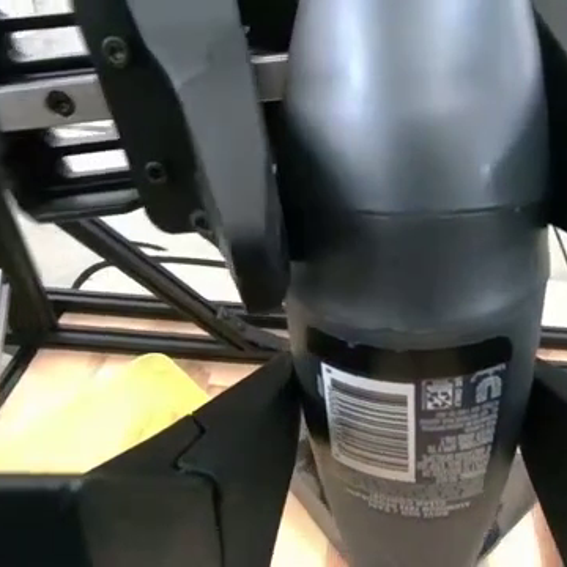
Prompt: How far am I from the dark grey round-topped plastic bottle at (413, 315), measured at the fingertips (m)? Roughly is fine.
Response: Estimated at 0.04m.

